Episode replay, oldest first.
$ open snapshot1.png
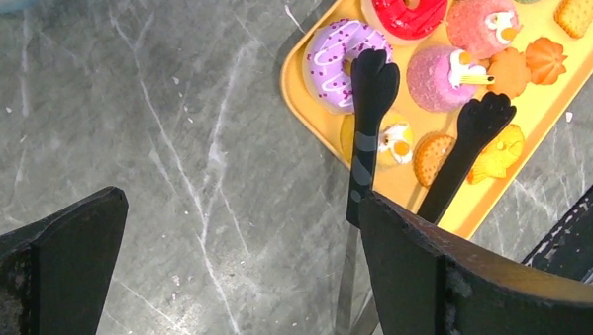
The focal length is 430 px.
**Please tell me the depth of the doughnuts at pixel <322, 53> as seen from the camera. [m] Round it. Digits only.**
0.30

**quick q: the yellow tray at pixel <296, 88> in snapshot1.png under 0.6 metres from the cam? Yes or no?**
Yes

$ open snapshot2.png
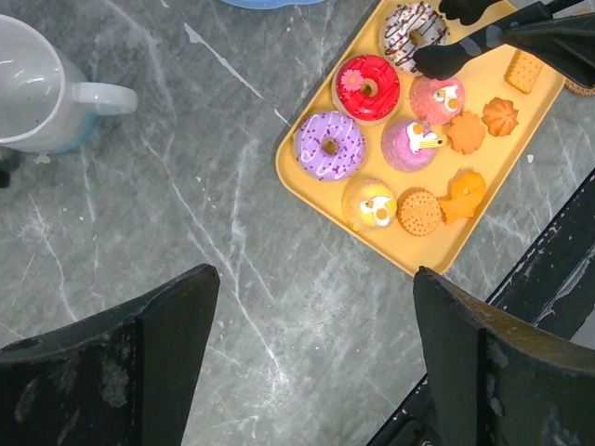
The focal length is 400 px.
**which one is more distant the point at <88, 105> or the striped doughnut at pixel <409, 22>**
striped doughnut at pixel <409, 22>

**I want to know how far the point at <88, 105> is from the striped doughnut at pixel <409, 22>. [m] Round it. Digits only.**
0.30

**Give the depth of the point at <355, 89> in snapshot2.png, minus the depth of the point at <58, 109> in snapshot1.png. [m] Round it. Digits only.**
0.11

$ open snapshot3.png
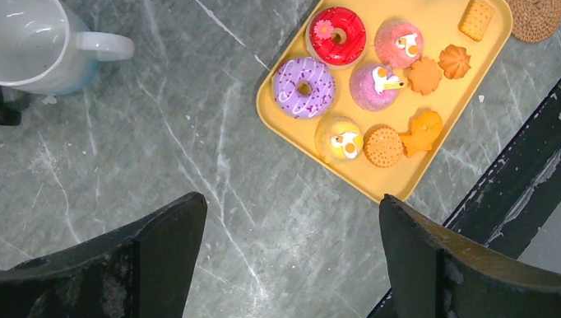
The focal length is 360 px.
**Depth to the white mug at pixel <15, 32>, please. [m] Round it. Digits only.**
0.35

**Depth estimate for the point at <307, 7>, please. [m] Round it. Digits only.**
0.41

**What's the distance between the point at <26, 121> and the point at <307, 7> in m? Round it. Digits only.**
0.32

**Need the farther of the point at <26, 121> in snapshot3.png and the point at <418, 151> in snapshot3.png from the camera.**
point at <418, 151> in snapshot3.png

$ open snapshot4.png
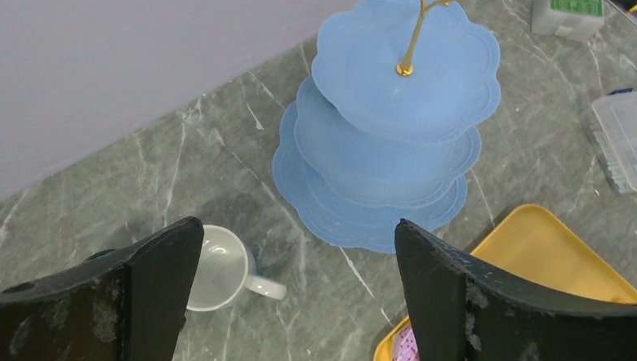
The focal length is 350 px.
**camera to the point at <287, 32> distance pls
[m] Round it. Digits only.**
0.53

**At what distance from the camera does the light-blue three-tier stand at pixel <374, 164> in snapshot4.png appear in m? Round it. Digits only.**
0.38

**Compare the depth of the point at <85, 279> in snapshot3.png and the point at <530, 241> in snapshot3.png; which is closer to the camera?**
point at <85, 279> in snapshot3.png

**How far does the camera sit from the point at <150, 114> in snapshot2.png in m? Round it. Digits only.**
0.39

